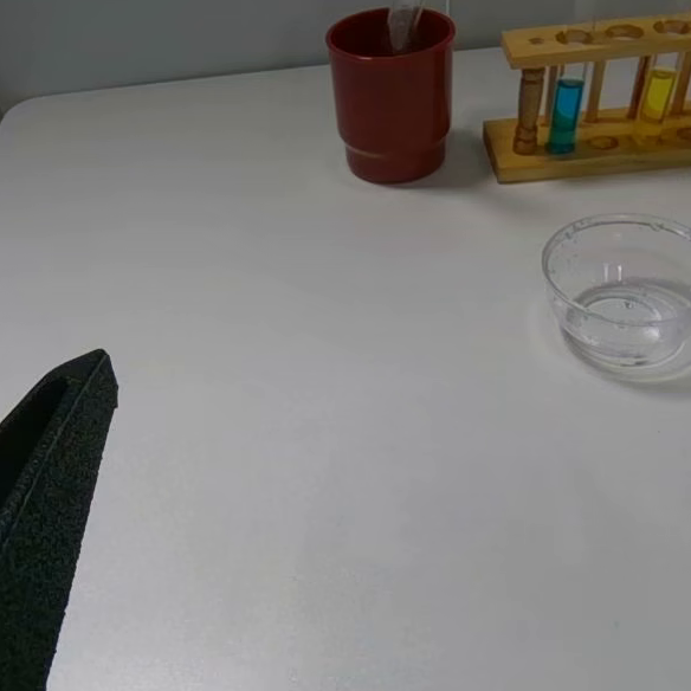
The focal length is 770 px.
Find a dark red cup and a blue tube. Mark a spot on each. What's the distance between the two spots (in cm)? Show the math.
Dark red cup: pixel (388, 86), depth ≈ 46.7 cm
Blue tube: pixel (568, 90), depth ≈ 48.2 cm
Difference in the image plane ≈ 11.5 cm
Depth difference = 48.2 − 46.7 = 1.5 cm
Straight-line distance = √(difference in the image plane² + depth difference²) = √(11.5² + 1.5²) = 11.6 cm
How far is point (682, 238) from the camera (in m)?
0.408
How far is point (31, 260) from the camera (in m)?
0.492
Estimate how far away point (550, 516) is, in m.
0.326
